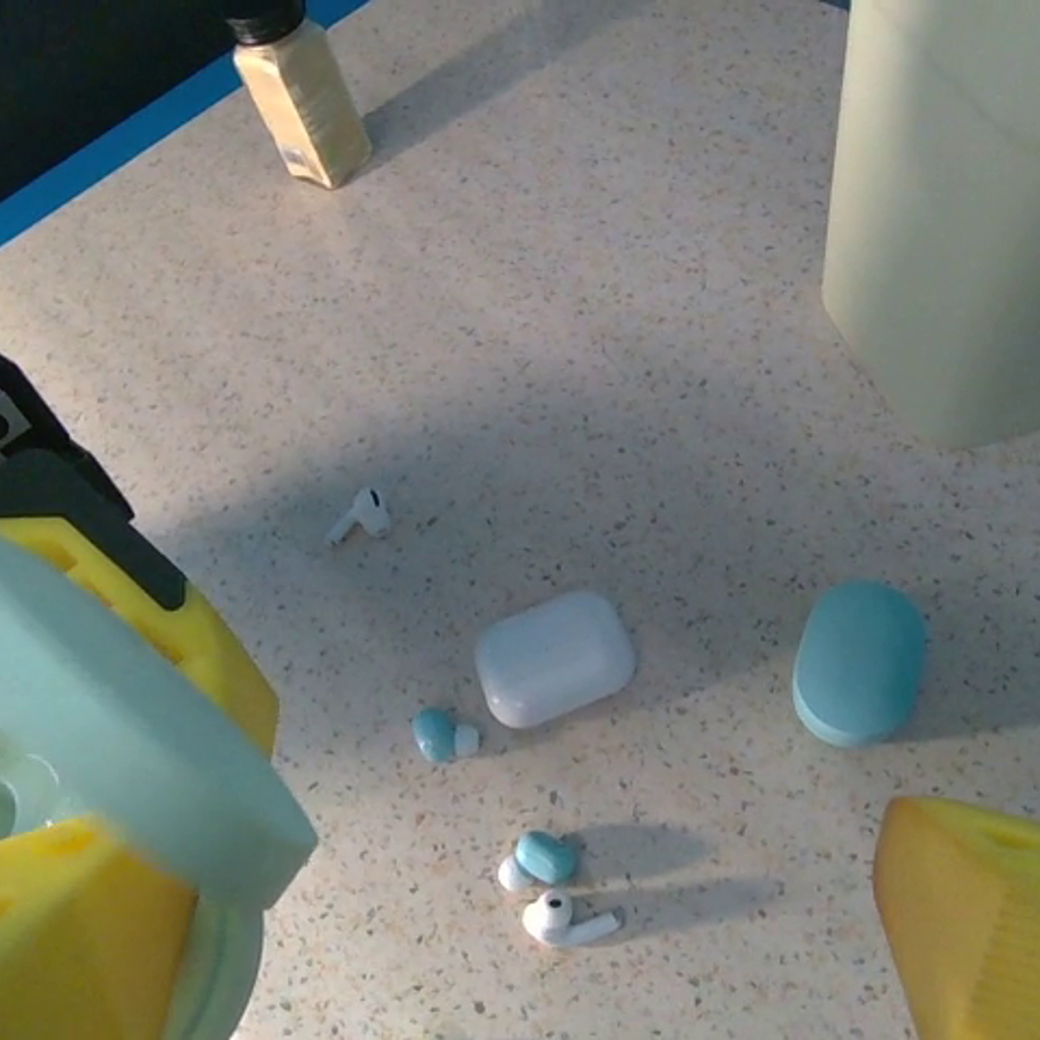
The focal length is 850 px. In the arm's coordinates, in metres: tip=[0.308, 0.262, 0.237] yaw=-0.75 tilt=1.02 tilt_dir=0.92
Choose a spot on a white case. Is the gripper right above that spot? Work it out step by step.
White case: pixel (555, 659)
Spot straight below the gripper: (646, 981)
Offset right in the image ≈ -0.025 m
Offset up in the image ≈ 0.107 m
Image right, in the arm's axes = (cos(yaw), sin(yaw)) = (cos(-0.75), sin(-0.75)) = (0.732, -0.682)
Image up, in the arm's axes = (-sin(yaw), cos(yaw)) = (0.682, 0.732)
Move = offset right * image right + offset up * image up = -0.025 * (0.732, -0.682) + 0.107 * (0.682, 0.732) = (0.055, 0.095) m
New position = tip + move = (0.308, 0.262) + (0.055, 0.095) = (0.363, 0.357) m
Length of the move = sqrt(0.055^2 + 0.095^2) = 0.110 m
Lined up (within 0.02 m)? 0.110 >= 0.02, so no
